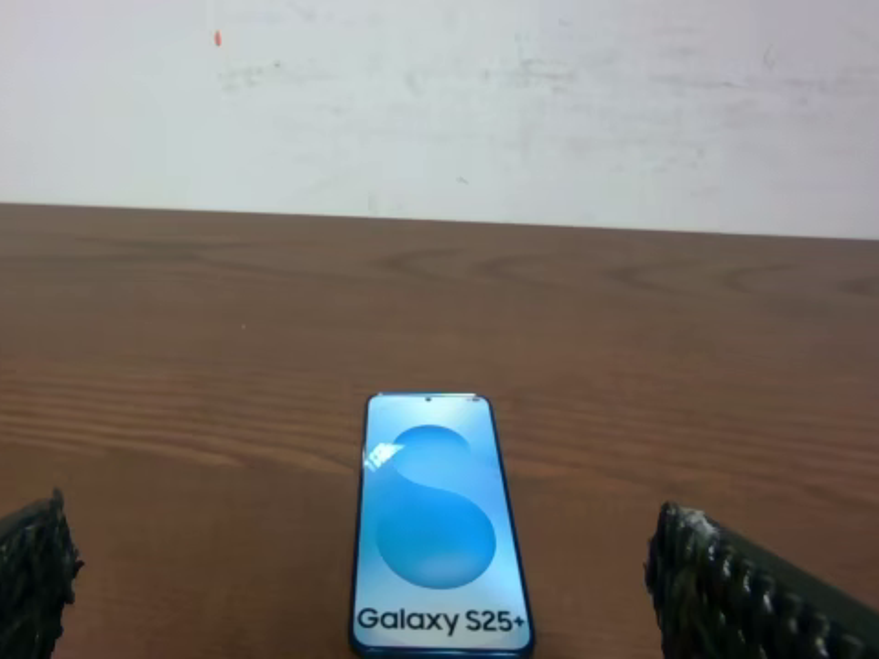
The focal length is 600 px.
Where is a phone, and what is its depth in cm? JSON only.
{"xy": [438, 586], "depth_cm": 25.4}
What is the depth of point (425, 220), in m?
0.60
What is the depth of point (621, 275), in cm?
50.8
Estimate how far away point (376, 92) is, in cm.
53.7
